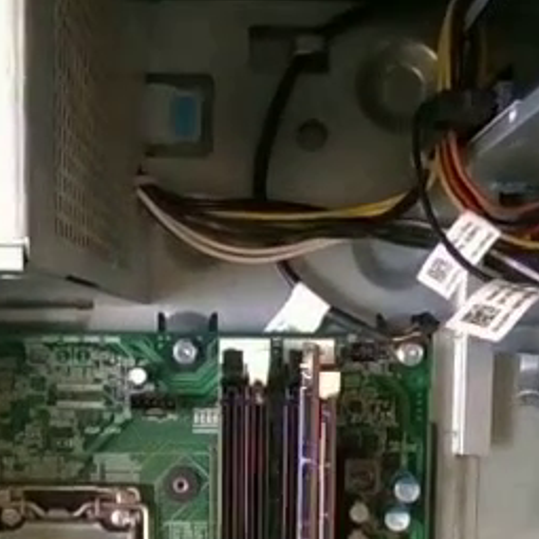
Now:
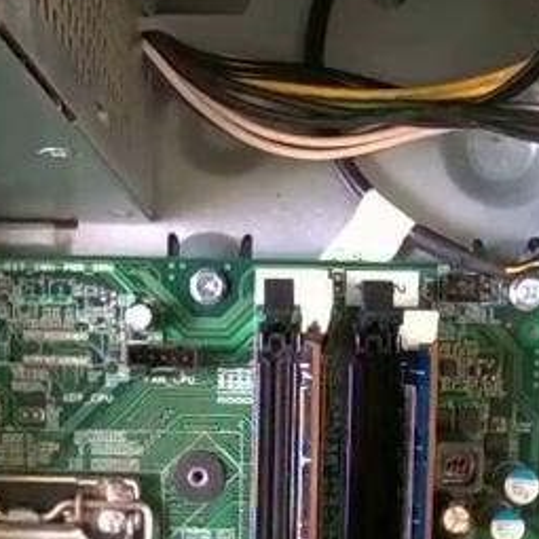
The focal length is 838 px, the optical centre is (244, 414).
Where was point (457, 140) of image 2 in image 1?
[362, 243]
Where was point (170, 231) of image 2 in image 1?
[159, 311]
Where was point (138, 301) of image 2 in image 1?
[137, 363]
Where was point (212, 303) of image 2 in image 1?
[189, 363]
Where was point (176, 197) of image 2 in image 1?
[163, 286]
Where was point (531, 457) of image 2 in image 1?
[417, 469]
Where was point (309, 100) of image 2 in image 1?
[256, 223]
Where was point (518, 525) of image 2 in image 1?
[405, 517]
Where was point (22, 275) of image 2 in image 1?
[55, 345]
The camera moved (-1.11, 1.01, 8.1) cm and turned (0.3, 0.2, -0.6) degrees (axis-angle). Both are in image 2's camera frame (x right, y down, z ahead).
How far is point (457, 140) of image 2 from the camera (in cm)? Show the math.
Match in image 1: (362, 243)
Lens distortion: small
Corrected for the turn = (362, 243) rotated by (-0.3, -0.2, 0.6) degrees = (361, 249)
Disparity in y = 249 - 140 = 109 px
Pixels from centre = 249 - 414 = -165 px
Depth = (focal length * move down - pixels from centre * move ahead) / disparity = (838 * 1.01 - (-165) * 8.1) / 109 = (846.38 - (-1336.5)) / 109 = 2182.88 / 109 = 20.0 cm
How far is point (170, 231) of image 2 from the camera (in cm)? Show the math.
Match in image 1: (159, 311)
Lens distortion: small
Corrected for the turn = (159, 311) rotated by (-0.3, -0.2, 0.6) degrees = (157, 315)
Disparity in y = 315 - 231 = 84 px
Pixels from centre = 315 - 414 = -99 px
Depth = (focal length * move down - pixels from centre * move ahead) / disparity = (838 * 1.01 - (-99) * 8.1) / 84 = (846.38 - (-801.9)) / 84 = 1648.28 / 84 = 19.6 cm
